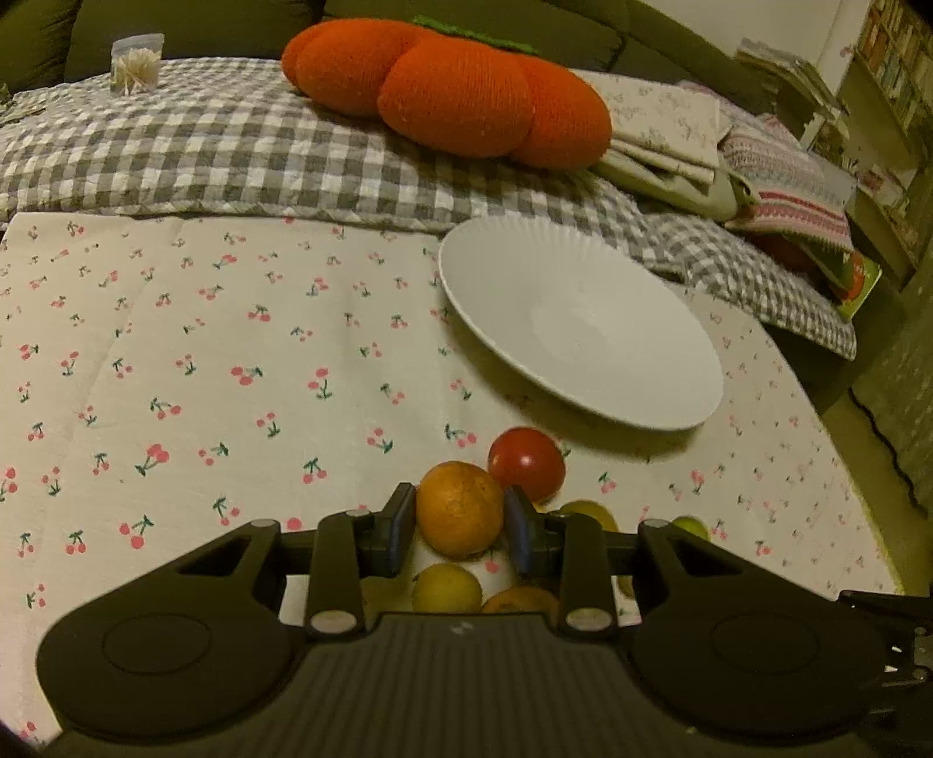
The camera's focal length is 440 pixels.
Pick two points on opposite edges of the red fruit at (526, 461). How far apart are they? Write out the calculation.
True size: about 3.8 cm
Opposite edges: (492, 445), (563, 479)
Apparent size = sqrt((563 - 492)^2 + (479 - 445)^2) = 79 px
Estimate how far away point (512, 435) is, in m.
0.20
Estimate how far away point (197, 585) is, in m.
0.06
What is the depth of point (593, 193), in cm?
42.2
